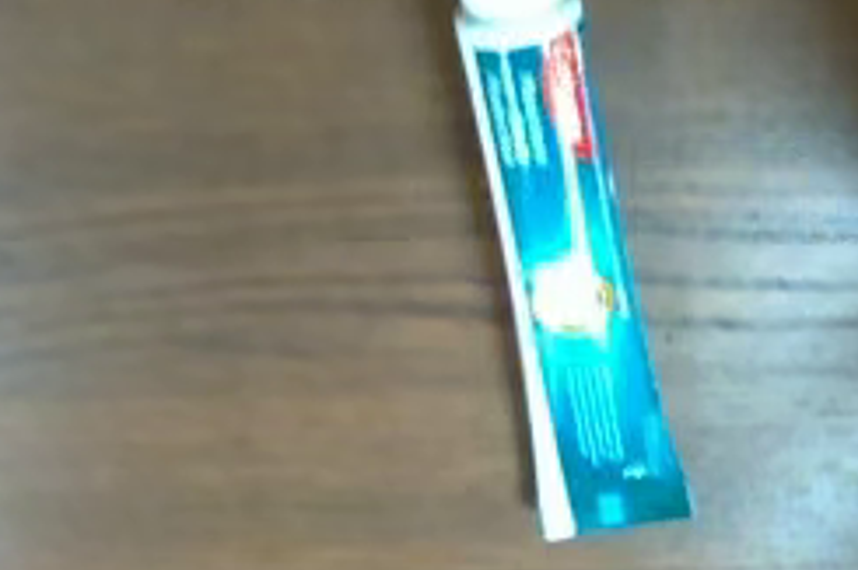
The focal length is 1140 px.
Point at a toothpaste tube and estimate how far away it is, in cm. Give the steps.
Location: (565, 215)
Endpoints: (493, 217), (614, 195)
Apparent size = √((614 - 493)² + (217 - 195)²) = 123 px
Actual size ≈ 2.2 cm
Distance from the camera = focal length × actual size / apparent size = 1140 × 2.2 / 123 = 20.4 cm
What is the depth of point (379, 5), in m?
0.207
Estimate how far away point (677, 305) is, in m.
0.237
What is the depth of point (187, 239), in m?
0.227
